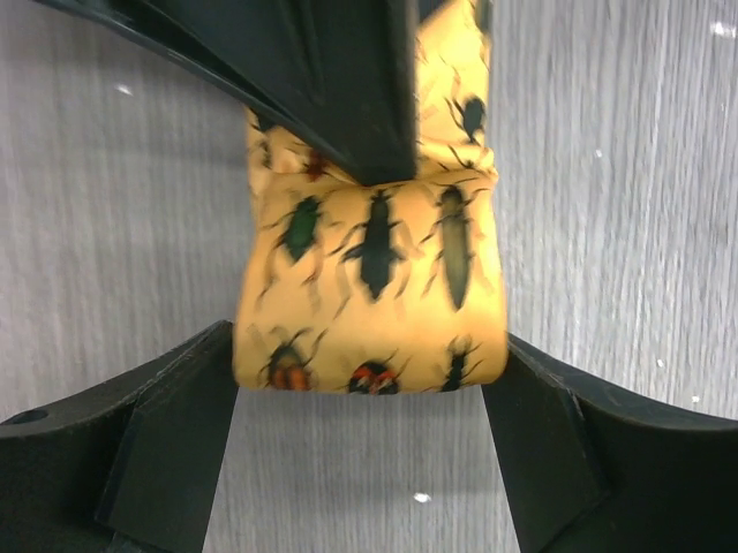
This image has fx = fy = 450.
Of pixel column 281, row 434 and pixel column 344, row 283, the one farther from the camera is pixel column 281, row 434.
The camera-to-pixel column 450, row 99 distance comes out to 115 mm.
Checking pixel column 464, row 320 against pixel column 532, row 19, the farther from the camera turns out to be pixel column 532, row 19.
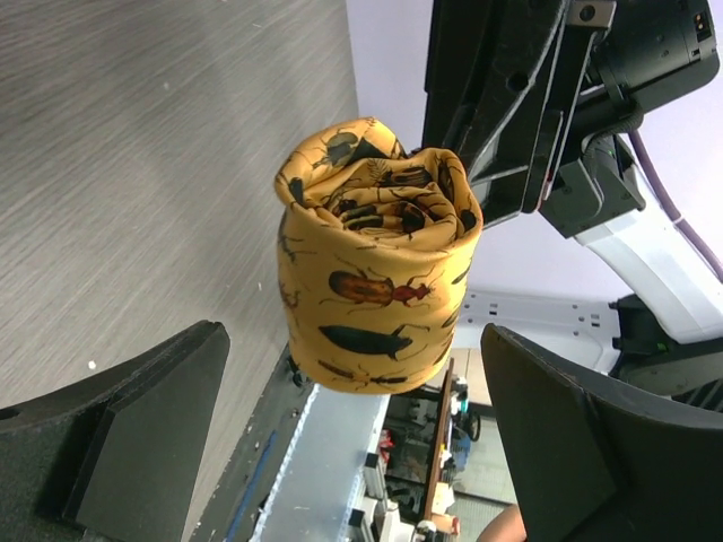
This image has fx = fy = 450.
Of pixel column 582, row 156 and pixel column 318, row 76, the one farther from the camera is pixel column 318, row 76.
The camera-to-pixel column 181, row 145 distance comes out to 295 mm.
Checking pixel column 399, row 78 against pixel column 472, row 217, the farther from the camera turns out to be pixel column 399, row 78.
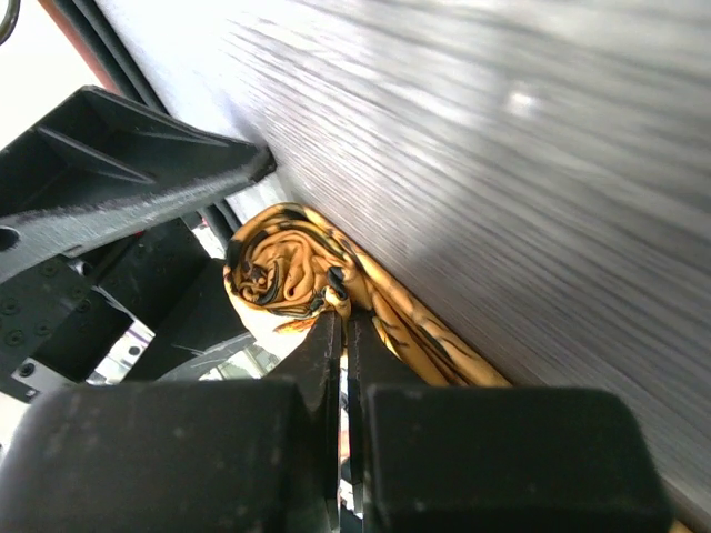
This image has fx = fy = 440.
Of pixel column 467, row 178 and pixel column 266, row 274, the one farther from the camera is pixel column 266, row 274.
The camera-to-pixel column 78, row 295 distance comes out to 178 mm.
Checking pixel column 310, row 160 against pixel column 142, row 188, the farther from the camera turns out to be pixel column 142, row 188.
